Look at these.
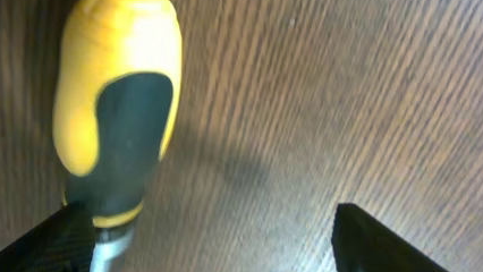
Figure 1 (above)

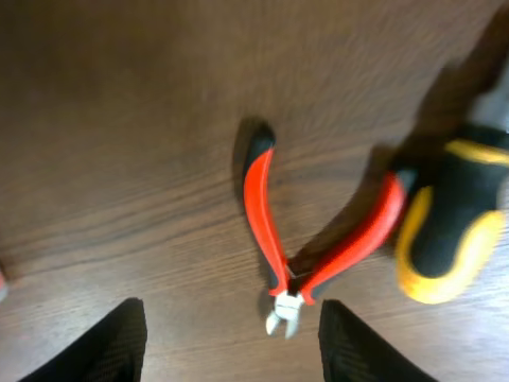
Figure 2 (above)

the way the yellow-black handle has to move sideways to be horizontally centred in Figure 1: right.
